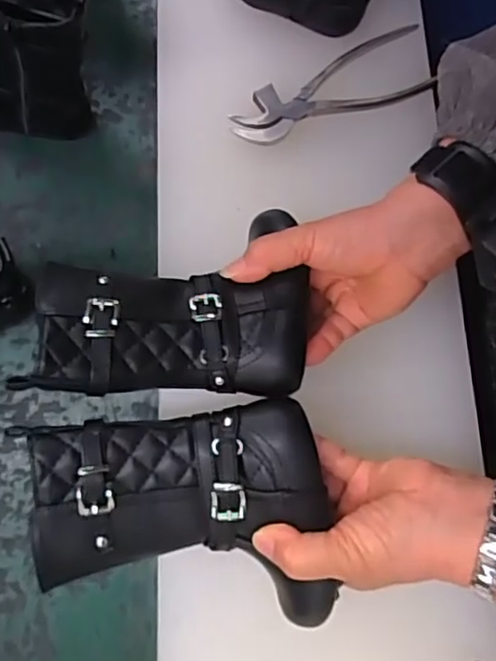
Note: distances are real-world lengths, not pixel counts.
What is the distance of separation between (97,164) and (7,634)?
387 mm

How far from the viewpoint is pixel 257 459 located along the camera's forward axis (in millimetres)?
370

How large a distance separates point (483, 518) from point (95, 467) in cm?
20.5

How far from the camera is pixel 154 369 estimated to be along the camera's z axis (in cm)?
36.5

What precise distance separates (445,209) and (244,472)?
0.632ft

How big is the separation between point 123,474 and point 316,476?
0.111 m

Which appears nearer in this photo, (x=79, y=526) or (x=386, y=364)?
(x=79, y=526)

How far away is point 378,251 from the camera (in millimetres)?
363

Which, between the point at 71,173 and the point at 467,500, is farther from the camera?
the point at 71,173

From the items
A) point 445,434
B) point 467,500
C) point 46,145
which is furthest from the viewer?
point 46,145

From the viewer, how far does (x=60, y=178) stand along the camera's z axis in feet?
1.795

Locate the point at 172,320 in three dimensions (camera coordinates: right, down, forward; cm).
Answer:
(-4.7, -0.8, 37.8)

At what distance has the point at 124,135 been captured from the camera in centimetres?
55.3

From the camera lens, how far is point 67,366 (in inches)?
13.56

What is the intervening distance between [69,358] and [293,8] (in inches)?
14.12

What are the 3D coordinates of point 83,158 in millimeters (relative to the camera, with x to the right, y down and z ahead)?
(-156, -164, 552)

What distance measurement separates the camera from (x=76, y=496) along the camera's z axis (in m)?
0.349

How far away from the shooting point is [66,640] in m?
0.488

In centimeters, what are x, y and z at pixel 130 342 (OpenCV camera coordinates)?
(-7.0, 0.5, 36.2)

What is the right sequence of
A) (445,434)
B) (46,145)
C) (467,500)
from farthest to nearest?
(46,145) → (445,434) → (467,500)

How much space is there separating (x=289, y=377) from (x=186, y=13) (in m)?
0.368

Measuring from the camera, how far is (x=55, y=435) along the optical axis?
13.75 inches

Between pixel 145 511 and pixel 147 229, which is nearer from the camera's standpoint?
pixel 145 511
